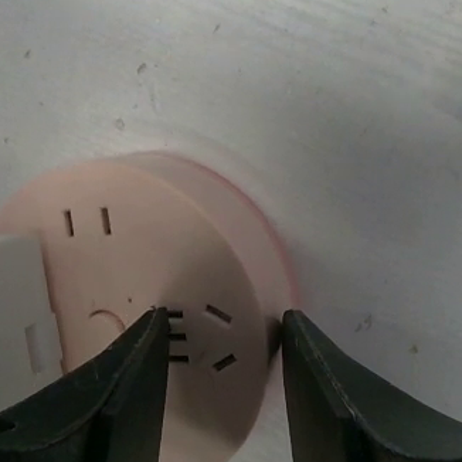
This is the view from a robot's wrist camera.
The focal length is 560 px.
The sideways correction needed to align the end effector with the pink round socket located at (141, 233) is 2.2 cm to the left.
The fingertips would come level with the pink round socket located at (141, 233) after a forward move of 1.9 cm.
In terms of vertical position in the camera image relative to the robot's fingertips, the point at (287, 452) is further down.
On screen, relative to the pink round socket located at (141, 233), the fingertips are lower.
